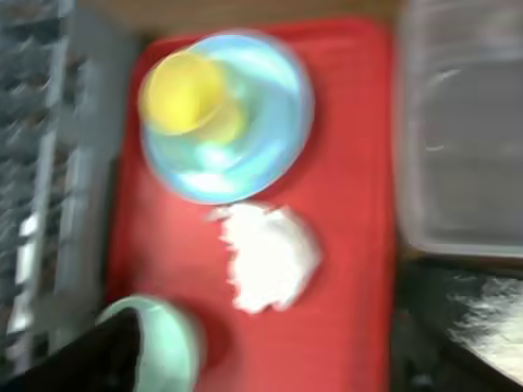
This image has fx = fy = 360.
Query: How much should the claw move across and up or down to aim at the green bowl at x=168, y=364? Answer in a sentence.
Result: The sideways and vertical offset from the gripper's axis to the green bowl is 9.8 cm to the left and 22.8 cm down.
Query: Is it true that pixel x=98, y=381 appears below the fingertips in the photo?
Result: Yes.
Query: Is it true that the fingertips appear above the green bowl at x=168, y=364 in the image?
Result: Yes.
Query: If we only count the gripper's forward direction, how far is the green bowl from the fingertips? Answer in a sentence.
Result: The forward distance from the fingertips along the tool axis to the green bowl is 17.6 cm.
